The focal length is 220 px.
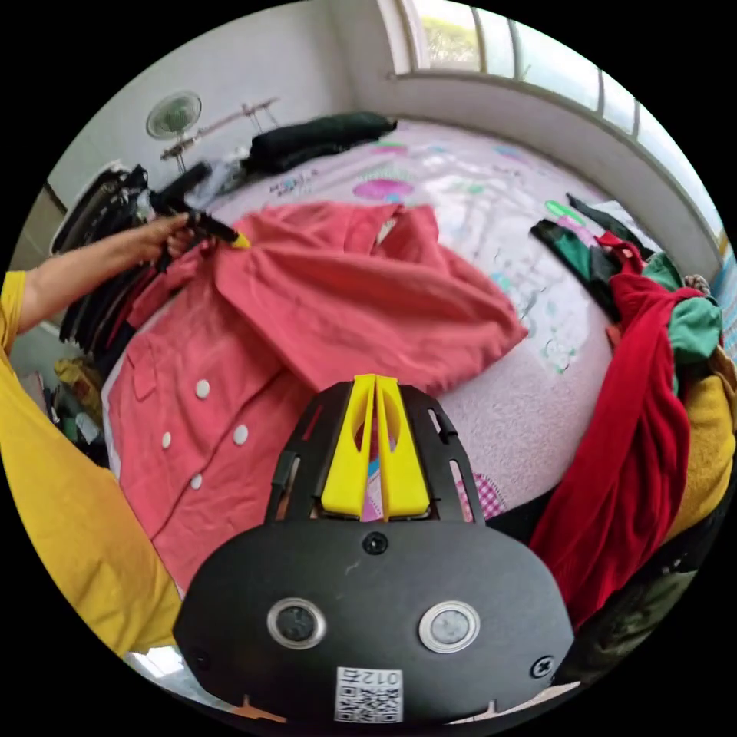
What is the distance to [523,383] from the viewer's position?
0.23m

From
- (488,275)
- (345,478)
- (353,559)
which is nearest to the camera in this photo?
(353,559)

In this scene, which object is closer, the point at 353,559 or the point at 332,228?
the point at 353,559

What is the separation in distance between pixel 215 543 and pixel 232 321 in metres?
0.34

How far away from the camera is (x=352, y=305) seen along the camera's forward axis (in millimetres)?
258

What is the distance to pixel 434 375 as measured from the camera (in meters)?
0.21

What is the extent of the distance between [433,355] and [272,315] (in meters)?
0.21

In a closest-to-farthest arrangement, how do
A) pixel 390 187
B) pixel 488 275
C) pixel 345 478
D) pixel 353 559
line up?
pixel 353 559 < pixel 345 478 < pixel 488 275 < pixel 390 187

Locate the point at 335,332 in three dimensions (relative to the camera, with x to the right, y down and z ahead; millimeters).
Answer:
(-37, -49, 246)

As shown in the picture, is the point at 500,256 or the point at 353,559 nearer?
the point at 353,559

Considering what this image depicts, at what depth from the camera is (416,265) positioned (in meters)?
0.25

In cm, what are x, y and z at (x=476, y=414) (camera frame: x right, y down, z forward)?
(12.7, 4.6, 23.0)

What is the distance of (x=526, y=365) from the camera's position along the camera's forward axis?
0.785 ft

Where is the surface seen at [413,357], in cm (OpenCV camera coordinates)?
(4.9, -1.9, 22.3)

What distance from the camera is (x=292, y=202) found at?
1.477 ft

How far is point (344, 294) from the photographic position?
261mm

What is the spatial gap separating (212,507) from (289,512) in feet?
0.96

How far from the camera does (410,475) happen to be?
0.220 feet

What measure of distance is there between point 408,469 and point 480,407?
20.2 centimetres

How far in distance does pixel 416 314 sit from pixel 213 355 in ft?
0.99

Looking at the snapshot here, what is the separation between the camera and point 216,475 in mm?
234

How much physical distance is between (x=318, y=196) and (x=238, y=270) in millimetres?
335

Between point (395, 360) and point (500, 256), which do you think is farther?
point (500, 256)
